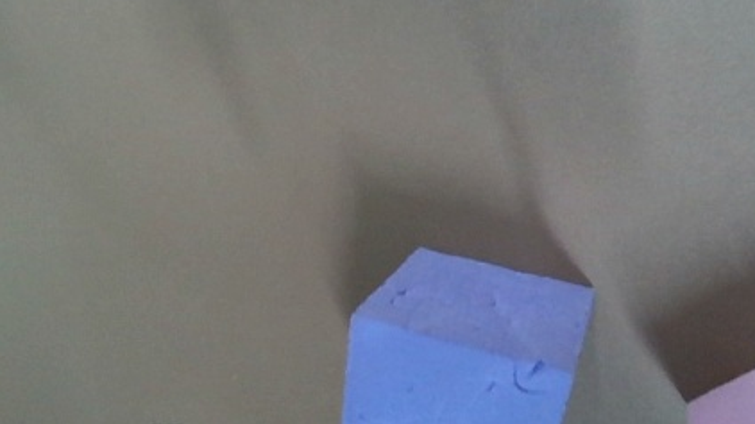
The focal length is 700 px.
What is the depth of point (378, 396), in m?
0.195
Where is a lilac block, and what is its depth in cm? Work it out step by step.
Location: (466, 346)
Opposite edges: (347, 365), (560, 421)
Apparent size = sqrt((560 - 347)^2 + (421 - 365)^2) = 220 px
Real size ≈ 6.0 cm
Distance = focal length * real size / apparent size = 700 * 6.0 / 220 = 19.1 cm
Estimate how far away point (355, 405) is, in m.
0.198
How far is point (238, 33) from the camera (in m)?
0.242
